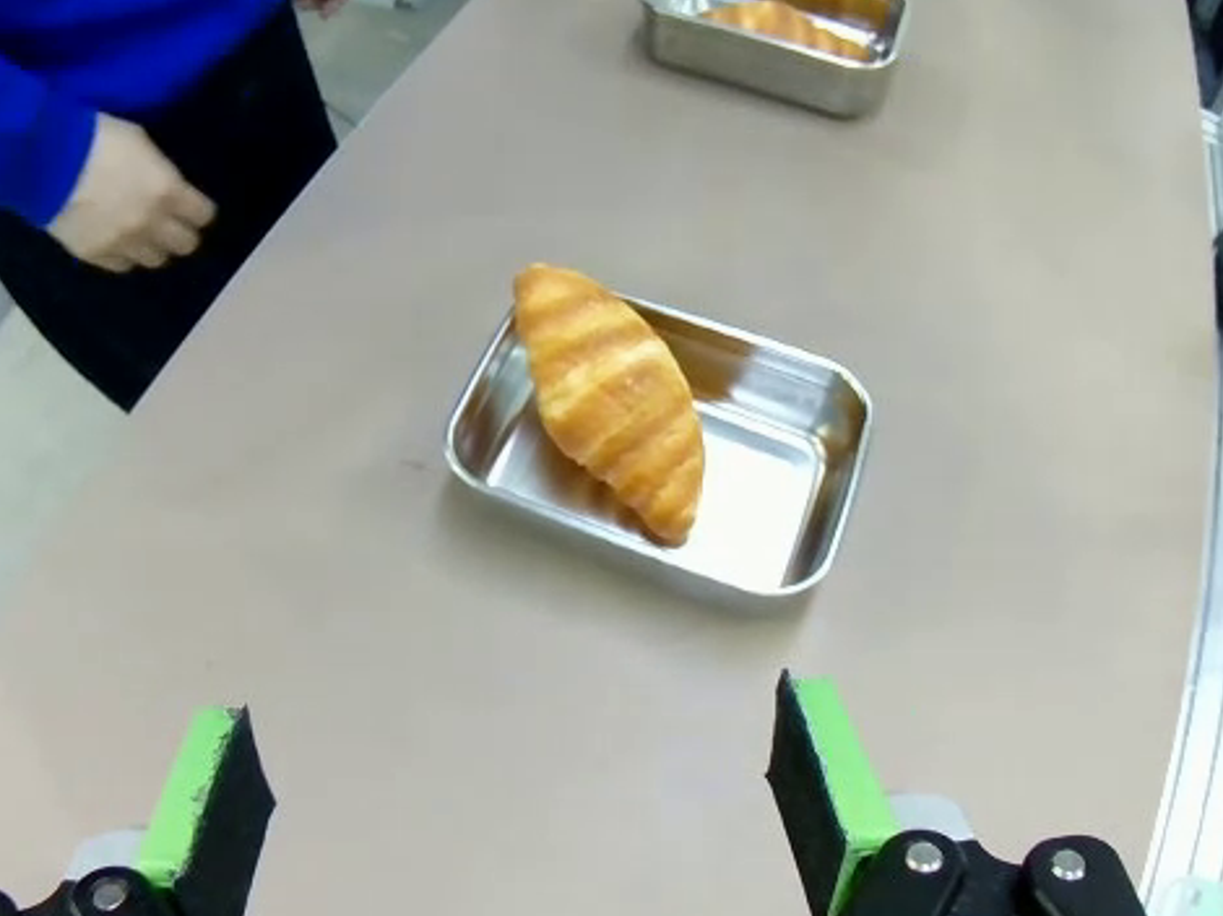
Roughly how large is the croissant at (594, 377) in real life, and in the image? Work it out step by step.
Actual size ≈ 12.5 cm
Endpoints: (516, 299), (702, 485)
Size in pixels = √((702 - 516)² + (485 - 299)²) = 263 px
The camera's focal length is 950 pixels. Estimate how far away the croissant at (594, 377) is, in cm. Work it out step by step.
Distance = focal length · actual size / size in pixels = 950 · 12.5 / 263 = 45.2 cm
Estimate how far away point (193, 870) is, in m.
0.105
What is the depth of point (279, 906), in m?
0.381
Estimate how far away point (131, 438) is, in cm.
50.9
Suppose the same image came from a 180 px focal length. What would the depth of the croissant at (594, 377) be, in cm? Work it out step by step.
Distance = focal length · actual size / size in pixels = 180 · 12.5 / 263 = 8.6 cm
